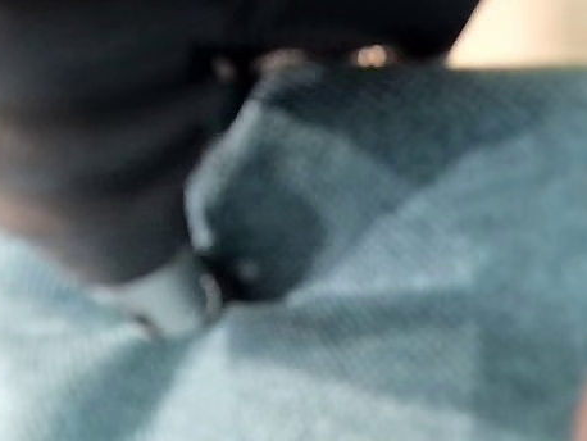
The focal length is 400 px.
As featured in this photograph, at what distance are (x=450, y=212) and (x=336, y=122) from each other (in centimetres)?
3.2

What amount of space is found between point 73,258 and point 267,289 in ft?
0.13

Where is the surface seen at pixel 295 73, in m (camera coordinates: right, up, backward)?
(0.000, 0.031, -0.089)

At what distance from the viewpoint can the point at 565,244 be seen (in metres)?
0.09

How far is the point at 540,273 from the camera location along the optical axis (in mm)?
86

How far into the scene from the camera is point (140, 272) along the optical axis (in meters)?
0.08

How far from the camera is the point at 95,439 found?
0.09 meters

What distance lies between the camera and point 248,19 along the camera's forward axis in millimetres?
63

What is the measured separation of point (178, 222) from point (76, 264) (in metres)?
0.02

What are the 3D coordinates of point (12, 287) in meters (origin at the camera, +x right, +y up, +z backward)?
(-0.064, -0.015, -0.092)

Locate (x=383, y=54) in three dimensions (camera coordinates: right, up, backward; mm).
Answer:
(20, 37, -92)

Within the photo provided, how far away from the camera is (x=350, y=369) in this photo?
89 mm

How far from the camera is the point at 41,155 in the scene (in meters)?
0.06

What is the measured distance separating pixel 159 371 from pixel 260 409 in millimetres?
25

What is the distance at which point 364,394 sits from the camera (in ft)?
0.29

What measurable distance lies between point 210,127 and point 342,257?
0.127 ft

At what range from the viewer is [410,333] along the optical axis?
0.284 ft

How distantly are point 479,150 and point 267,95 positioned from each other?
0.05 m
